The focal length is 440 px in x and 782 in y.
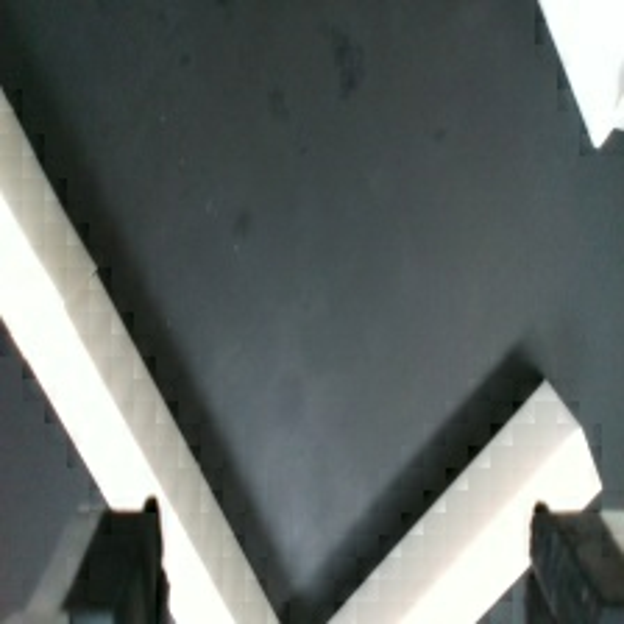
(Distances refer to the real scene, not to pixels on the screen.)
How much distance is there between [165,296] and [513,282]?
16.2 centimetres

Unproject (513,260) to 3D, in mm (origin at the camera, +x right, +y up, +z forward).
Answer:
(92, 12, 205)

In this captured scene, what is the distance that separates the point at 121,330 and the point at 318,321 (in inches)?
3.56

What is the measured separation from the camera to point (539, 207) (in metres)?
0.201

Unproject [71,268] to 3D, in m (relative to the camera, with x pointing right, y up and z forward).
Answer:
(-0.103, 0.009, 0.186)

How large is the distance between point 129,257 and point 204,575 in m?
0.087

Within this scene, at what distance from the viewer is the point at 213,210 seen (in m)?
0.197

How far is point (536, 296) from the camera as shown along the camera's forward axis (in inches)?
8.18

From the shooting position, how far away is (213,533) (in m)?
0.211

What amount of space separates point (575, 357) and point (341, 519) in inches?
4.82

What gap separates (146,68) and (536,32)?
0.542 feet

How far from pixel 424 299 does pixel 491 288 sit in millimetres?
31

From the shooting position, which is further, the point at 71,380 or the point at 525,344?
the point at 525,344

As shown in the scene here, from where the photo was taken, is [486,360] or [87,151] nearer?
[87,151]

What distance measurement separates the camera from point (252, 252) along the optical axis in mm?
201

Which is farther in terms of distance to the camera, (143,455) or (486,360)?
(486,360)

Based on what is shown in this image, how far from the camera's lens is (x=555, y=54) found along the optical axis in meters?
0.190

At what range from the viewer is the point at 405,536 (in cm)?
22.7

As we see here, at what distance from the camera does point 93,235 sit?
0.649 ft

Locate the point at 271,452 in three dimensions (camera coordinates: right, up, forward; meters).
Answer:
(-0.022, -0.041, 0.218)

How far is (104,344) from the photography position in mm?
189
